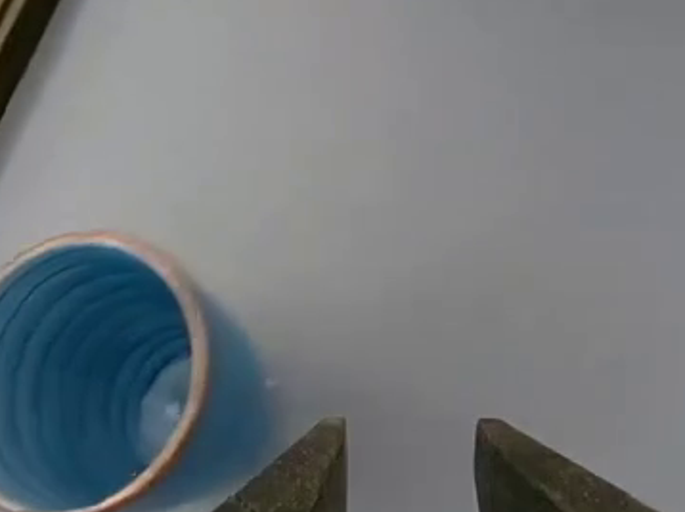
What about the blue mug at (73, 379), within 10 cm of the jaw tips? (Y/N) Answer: N
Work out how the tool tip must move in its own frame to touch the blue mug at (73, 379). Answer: 11.6 cm left, 3.9 cm down and 11.5 cm forward
